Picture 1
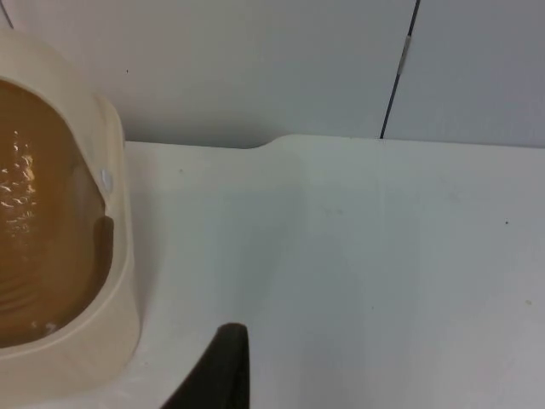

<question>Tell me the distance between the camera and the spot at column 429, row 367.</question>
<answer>approximately 18.3 inches</answer>
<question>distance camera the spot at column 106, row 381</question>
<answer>approximately 17.9 inches</answer>
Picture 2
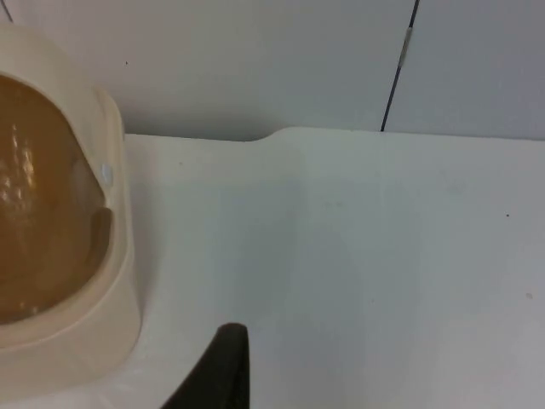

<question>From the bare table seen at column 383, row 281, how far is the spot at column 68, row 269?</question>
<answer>approximately 11.6 inches</answer>
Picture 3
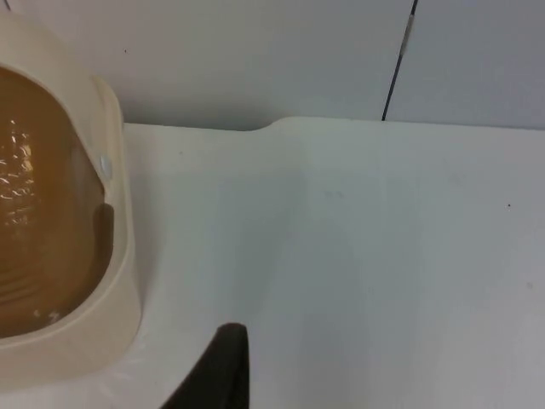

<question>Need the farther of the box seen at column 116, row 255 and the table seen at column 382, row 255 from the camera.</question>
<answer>the table</answer>
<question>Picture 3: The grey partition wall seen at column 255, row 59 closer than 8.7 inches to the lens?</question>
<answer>no</answer>
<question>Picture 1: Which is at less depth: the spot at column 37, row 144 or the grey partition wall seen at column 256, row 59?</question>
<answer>the spot at column 37, row 144</answer>
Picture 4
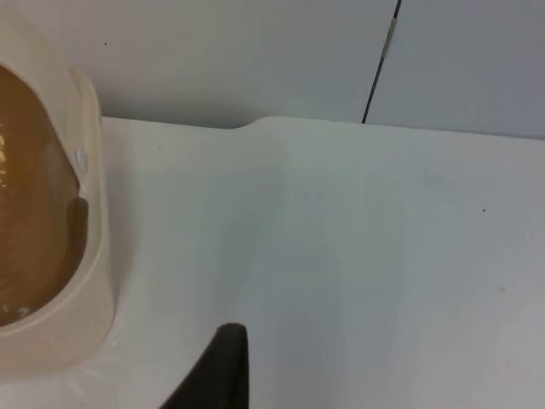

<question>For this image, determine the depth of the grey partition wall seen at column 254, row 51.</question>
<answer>approximately 21.1 inches</answer>
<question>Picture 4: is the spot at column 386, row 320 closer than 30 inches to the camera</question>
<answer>yes</answer>
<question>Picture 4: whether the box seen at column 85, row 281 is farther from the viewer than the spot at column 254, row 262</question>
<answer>no</answer>
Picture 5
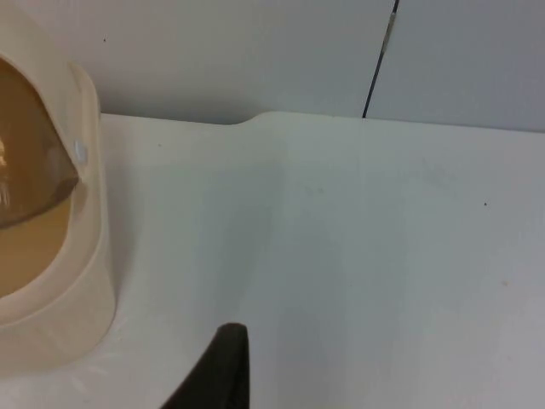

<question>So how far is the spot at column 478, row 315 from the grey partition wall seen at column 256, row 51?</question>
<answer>approximately 13.4 inches</answer>
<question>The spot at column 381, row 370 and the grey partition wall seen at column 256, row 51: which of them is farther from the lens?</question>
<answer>the grey partition wall seen at column 256, row 51</answer>
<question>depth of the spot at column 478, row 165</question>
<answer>approximately 23.2 inches</answer>
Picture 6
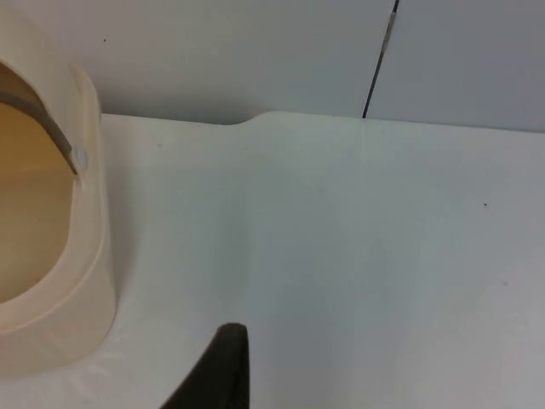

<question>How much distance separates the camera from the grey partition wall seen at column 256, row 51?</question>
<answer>approximately 21.2 inches</answer>
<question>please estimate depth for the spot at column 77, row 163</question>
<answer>approximately 14.8 inches</answer>
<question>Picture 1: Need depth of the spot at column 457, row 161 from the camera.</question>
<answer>approximately 23.9 inches</answer>
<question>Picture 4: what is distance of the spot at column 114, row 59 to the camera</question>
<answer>approximately 22.2 inches</answer>
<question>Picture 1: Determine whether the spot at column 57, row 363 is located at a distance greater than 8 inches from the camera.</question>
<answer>yes</answer>
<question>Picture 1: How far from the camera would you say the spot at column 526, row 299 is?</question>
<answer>approximately 19.8 inches</answer>
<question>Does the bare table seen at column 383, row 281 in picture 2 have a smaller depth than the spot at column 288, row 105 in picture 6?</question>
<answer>yes</answer>
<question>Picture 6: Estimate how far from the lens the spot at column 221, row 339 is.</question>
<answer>approximately 4.1 inches</answer>
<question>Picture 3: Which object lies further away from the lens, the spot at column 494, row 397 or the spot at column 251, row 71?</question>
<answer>the spot at column 251, row 71</answer>
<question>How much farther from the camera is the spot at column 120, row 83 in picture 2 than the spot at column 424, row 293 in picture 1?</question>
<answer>3.2 inches</answer>
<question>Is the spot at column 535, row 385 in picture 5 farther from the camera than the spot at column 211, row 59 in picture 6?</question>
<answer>no</answer>
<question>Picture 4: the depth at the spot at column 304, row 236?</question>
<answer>approximately 20.9 inches</answer>
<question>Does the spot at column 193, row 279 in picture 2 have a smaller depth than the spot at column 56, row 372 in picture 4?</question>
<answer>no</answer>
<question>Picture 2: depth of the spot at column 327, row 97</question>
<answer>approximately 22.8 inches</answer>
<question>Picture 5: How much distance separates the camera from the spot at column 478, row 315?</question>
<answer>approximately 19.1 inches</answer>
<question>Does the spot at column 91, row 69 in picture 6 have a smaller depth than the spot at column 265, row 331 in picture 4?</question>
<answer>no</answer>
